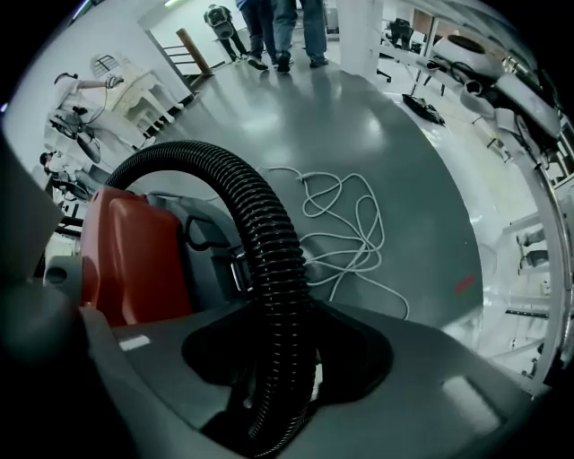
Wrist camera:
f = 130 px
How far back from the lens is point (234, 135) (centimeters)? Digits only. 68.0
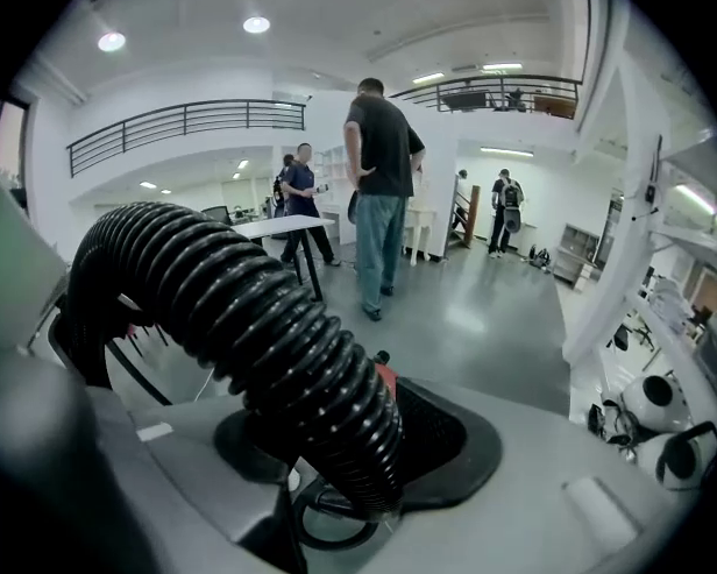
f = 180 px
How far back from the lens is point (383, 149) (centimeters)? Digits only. 90.4
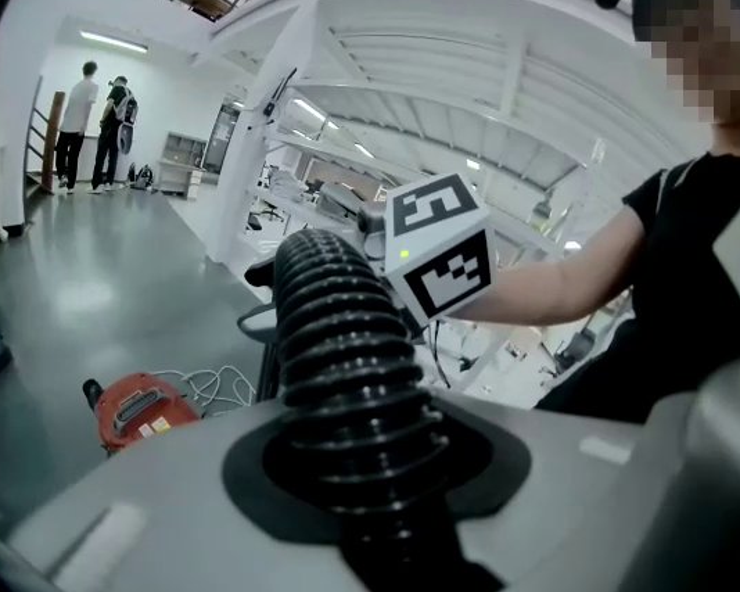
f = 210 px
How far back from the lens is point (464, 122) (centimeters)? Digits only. 87.5
